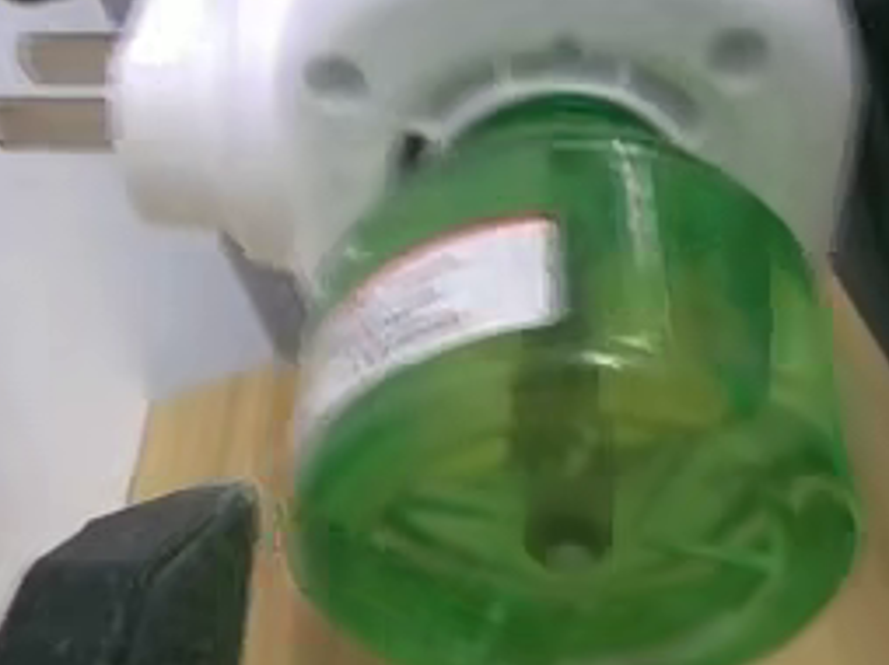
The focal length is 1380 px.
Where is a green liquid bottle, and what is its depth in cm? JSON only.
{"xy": [579, 491], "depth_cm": 10.9}
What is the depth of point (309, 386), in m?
0.115
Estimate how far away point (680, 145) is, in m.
0.133
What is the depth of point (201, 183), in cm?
14.6
